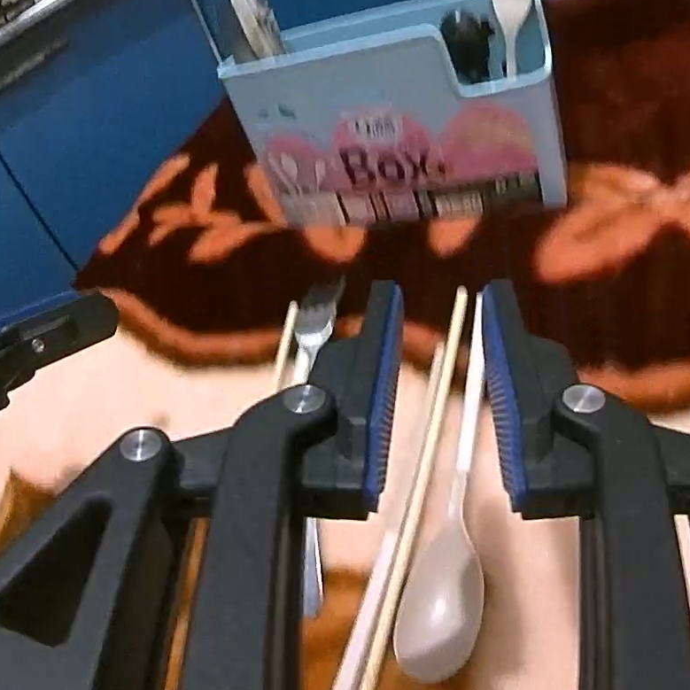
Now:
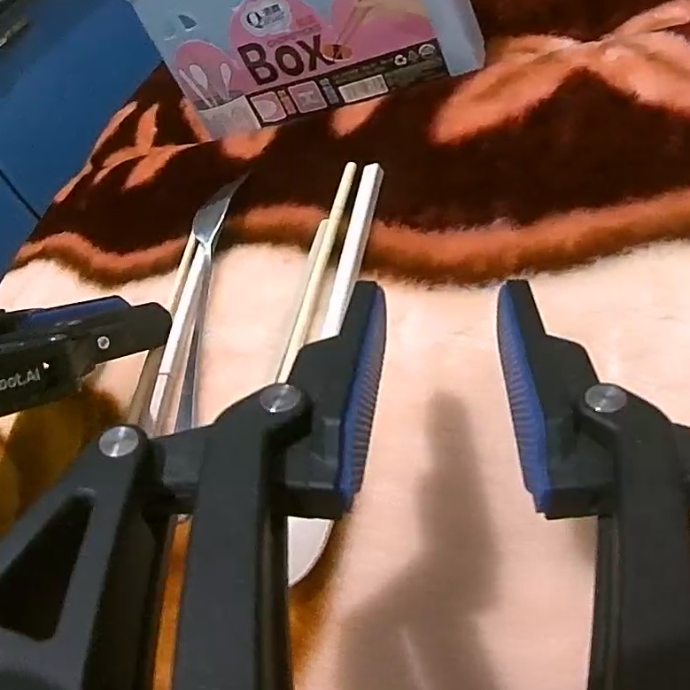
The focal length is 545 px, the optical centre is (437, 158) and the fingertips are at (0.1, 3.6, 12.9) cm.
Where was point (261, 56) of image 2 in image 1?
[363, 160]
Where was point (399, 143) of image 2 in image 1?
[504, 273]
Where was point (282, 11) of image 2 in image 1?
[392, 124]
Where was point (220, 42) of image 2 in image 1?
[320, 140]
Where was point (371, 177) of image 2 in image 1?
[480, 306]
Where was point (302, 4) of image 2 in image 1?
[414, 122]
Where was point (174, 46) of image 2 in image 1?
[267, 133]
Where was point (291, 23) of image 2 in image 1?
[400, 137]
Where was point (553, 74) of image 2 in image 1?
[646, 224]
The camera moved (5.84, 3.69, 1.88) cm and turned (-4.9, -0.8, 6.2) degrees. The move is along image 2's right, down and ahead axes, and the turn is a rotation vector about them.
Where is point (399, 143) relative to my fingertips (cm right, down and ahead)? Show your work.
Same point in image 1: (504, 273)
Lens distortion: small
Corrected for the turn = (504, 273) rotated by (4.9, 0.8, -6.2) degrees = (520, 217)
Parallax in x = 520 - 399 = 121 px
Pixels from centre = 520 - 437 = 83 px
Depth = (focal length × move right - pixels from centre × move ahead) / parallax = (545 × 5.84 - 83 × 1.88) / 121 = (3182.8 - 156.04) / 121 = 3026.76 / 121 = 25.0 cm
Right of the camera = (x - centre x) × depth / focal length = (399 - 437) × 25.0 / 545 = -1.7 cm
Down from the camera = (y - centre y) × depth / focal length = (143 - 158) × 25.0 / 545 = -0.7 cm
From the fingertips = (right, down, depth) - fingertips = (-1.7, -0.7, 25.0) - (0.1, 3.6, 12.9) = (-1.8, -4.3, 12.1) cm
Between the fingers? no
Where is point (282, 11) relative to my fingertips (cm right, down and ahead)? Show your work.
Same point in image 1: (392, 124)
Lens distortion: too large to triangulate
Depth by eye ≈ 26.8 cm
Right of the camera ≈ -8.1 cm
Down from the camera ≈ -7.6 cm
From the fingertips = (right, down, depth) - fingertips = (-8.1, -7.6, 26.8) - (0.1, 3.6, 12.9) = (-8.2, -11.2, 13.9) cm
Between the fingers? no
